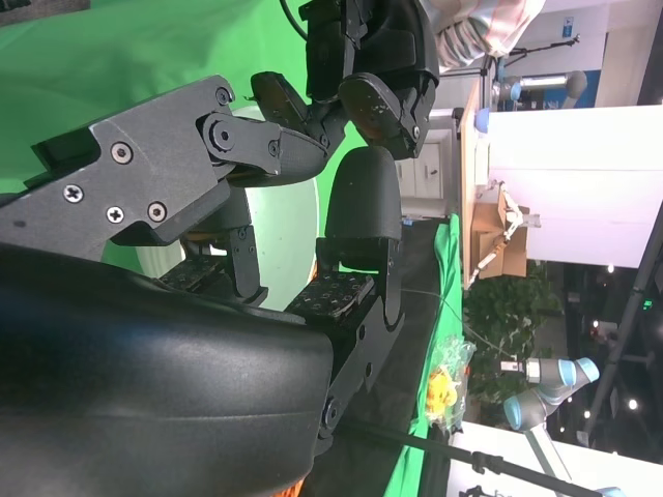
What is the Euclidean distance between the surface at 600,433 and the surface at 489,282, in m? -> 2.62
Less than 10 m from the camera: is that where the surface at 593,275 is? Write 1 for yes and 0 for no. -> 1
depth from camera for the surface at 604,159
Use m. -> 2.08
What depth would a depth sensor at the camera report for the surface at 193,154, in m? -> 0.11
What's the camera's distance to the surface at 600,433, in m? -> 4.86
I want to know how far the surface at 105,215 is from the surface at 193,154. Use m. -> 0.03
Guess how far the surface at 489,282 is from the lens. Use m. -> 4.15
